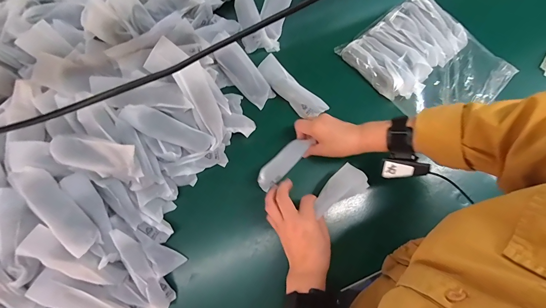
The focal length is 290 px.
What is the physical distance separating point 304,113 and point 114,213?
380mm

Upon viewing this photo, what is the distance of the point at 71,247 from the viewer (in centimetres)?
40.1

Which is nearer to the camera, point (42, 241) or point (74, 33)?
point (42, 241)

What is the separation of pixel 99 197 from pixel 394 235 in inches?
20.13

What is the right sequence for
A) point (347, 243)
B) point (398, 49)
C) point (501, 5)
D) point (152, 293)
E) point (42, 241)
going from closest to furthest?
1. point (42, 241)
2. point (152, 293)
3. point (347, 243)
4. point (398, 49)
5. point (501, 5)

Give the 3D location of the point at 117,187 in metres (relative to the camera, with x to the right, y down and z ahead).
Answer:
(-0.260, 0.056, 0.477)

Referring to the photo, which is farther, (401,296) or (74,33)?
(74,33)

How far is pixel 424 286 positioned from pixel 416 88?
1.388 feet

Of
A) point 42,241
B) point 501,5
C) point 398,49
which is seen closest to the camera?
point 42,241

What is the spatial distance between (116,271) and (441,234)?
45.9 centimetres

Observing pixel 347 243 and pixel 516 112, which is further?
pixel 347 243

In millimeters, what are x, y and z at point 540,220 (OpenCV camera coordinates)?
(193, 47, 205)

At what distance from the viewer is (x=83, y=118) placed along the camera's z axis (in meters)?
0.433

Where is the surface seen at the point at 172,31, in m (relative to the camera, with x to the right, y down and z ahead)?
(-0.174, -0.213, 0.494)

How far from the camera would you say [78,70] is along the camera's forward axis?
1.409 feet

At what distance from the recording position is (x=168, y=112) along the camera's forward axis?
0.477m

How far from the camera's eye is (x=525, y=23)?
0.979 m

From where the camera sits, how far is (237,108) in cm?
55.6

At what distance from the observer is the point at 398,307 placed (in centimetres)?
23.6

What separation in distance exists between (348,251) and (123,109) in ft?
1.461

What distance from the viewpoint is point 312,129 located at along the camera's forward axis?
0.484m

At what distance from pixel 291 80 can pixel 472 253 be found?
1.346ft

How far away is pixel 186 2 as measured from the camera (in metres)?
0.527
